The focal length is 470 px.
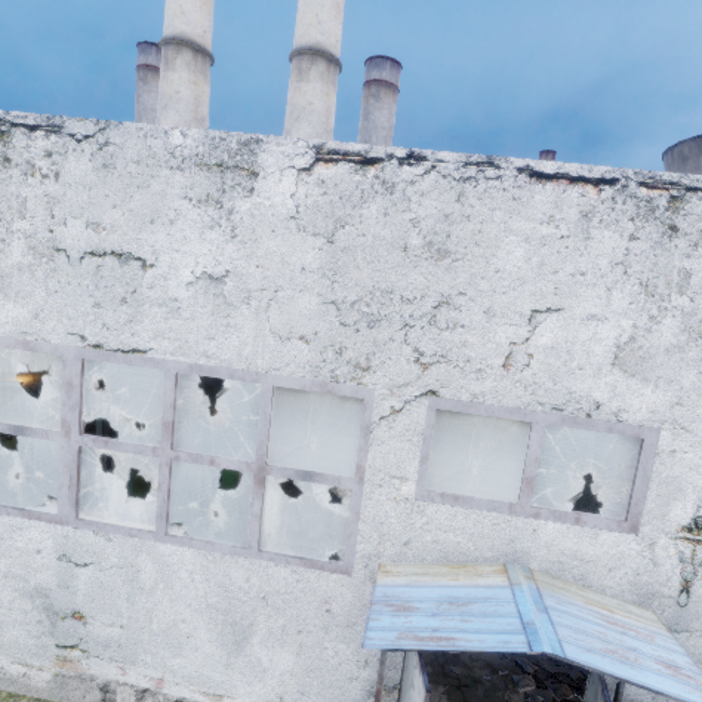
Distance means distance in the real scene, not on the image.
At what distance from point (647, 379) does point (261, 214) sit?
492 centimetres

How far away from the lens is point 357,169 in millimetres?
5638

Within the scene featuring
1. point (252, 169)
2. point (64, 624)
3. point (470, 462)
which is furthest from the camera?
point (470, 462)

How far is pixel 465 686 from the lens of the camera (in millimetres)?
7571

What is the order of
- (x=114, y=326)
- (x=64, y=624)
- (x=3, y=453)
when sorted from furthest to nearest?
(x=3, y=453) → (x=64, y=624) → (x=114, y=326)

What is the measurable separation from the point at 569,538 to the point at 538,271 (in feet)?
10.6

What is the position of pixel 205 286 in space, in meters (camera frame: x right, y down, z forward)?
(-1.79, -0.78, 6.03)

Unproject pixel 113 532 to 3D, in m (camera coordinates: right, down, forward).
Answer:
(-3.23, 2.49, 6.52)

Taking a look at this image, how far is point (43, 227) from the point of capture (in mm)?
6326

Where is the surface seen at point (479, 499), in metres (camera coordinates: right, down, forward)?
(1.59, 1.85, 5.68)

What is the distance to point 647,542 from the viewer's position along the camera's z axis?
5356mm

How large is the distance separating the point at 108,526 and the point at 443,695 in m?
5.85

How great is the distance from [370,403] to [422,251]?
6.32 ft

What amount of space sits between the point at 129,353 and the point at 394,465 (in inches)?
145

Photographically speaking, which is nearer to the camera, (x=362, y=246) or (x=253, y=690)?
(x=362, y=246)

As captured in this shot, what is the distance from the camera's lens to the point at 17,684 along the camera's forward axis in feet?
22.7

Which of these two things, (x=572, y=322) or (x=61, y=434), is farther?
(x=61, y=434)

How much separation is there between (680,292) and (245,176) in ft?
17.0

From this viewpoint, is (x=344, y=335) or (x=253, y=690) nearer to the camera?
(x=344, y=335)

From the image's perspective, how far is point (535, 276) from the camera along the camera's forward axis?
5.39 m

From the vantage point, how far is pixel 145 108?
253 feet

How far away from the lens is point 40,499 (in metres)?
12.9

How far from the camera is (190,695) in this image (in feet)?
21.2
